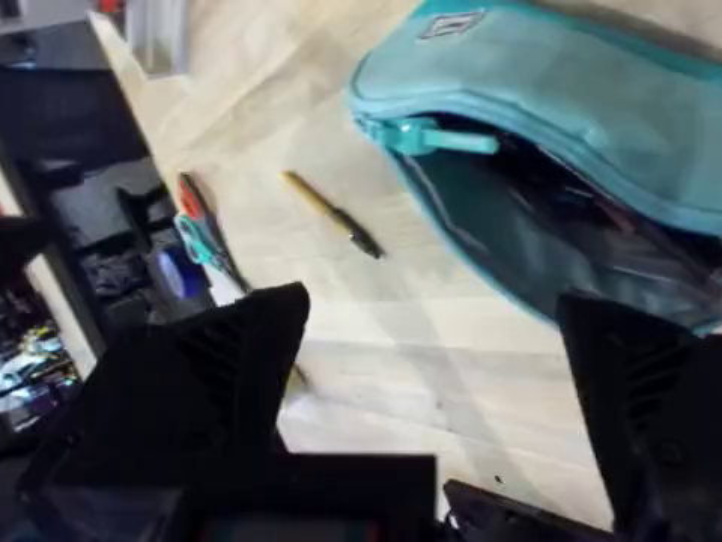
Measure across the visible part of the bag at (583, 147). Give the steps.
Physical size ≈ 12.8 cm
Edges: (530, 308), (622, 33)
Size in the image = √((622 − 530)² + (308 − 33)²) = 290 px
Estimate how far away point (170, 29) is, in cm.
58.7
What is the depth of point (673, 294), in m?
0.230
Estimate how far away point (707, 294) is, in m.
0.223
